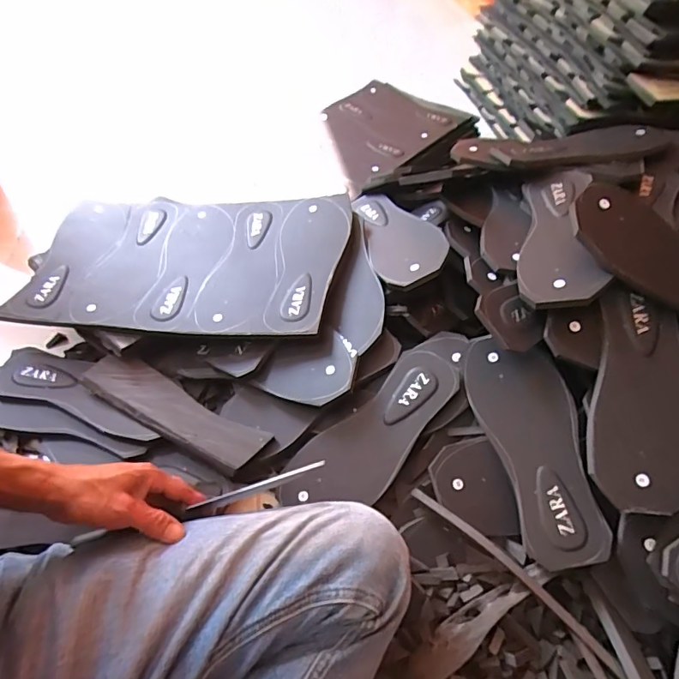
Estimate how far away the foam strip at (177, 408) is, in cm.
58.1
